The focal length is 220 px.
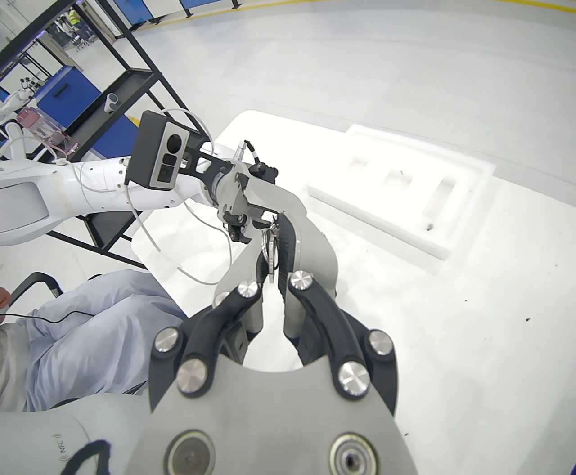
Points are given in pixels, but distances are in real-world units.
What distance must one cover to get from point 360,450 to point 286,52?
243.5cm

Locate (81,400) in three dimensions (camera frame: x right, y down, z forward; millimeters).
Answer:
(-314, 273, 305)

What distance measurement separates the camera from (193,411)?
5.1cm

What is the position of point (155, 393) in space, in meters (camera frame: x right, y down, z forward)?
(-0.035, 0.047, 0.058)

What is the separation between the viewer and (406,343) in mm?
341

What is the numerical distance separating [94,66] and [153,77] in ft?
13.239

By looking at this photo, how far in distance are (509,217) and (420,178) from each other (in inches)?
6.88

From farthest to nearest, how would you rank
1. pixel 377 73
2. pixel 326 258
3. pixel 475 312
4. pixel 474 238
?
1. pixel 377 73
2. pixel 474 238
3. pixel 475 312
4. pixel 326 258

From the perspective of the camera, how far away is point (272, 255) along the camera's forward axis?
0.110 meters

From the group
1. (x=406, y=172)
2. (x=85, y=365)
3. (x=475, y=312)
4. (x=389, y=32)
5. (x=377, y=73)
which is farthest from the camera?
(x=389, y=32)

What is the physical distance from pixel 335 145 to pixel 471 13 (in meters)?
2.199

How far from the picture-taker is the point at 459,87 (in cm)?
118.6

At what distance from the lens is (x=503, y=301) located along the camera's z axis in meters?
0.319

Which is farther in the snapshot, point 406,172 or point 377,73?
point 377,73

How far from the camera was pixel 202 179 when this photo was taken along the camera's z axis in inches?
11.38

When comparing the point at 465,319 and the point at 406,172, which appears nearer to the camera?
the point at 465,319

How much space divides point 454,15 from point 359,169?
2.192 m

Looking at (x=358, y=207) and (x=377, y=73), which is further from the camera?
(x=377, y=73)

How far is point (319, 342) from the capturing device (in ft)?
0.233

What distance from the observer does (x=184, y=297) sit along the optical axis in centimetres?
50.4

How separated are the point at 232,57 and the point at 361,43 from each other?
4.181 ft

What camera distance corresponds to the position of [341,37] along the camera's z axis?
5.637 ft

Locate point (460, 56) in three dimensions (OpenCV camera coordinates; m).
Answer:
(1.205, -1.147, 1.282)
